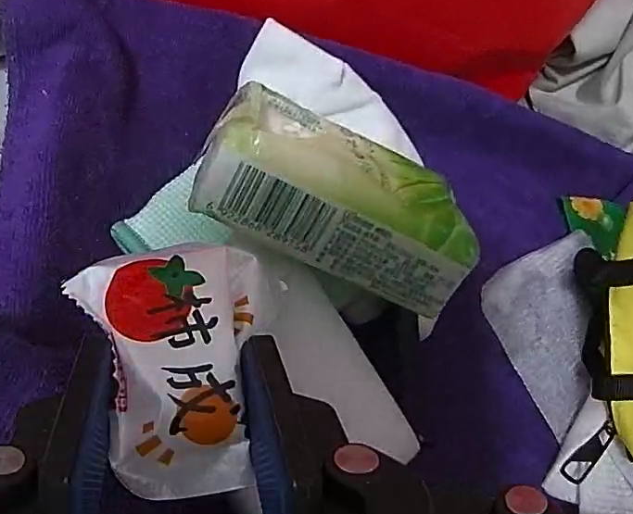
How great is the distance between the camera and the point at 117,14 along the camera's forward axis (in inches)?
7.29

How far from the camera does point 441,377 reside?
8.36 inches

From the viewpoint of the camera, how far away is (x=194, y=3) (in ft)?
0.726

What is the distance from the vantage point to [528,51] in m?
0.258

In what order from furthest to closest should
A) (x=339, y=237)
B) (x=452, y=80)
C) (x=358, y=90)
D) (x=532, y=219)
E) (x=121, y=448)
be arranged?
1. (x=532, y=219)
2. (x=452, y=80)
3. (x=358, y=90)
4. (x=339, y=237)
5. (x=121, y=448)

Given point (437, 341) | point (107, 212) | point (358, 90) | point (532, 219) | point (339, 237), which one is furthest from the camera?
point (532, 219)

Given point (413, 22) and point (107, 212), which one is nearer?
point (107, 212)

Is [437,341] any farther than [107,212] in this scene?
Yes

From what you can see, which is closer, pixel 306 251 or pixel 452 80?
pixel 306 251

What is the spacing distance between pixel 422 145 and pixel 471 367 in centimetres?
10.4

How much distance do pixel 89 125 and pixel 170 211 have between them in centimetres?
4.0

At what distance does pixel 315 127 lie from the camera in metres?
0.149

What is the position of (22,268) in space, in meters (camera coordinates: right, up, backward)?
(-0.073, -0.004, -0.130)

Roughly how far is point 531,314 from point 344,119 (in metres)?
0.125

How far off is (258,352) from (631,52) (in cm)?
30.3

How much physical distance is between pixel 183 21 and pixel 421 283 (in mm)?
134

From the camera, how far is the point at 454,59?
257 millimetres

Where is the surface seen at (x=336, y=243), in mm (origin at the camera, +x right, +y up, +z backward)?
(5, 3, -140)

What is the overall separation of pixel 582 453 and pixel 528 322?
0.063 meters

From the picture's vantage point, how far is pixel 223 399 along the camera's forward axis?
0.117m

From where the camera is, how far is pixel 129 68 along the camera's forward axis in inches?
7.38

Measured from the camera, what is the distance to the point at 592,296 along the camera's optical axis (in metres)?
0.262

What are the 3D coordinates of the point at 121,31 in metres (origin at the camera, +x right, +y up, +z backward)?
(-0.068, 0.082, -0.186)
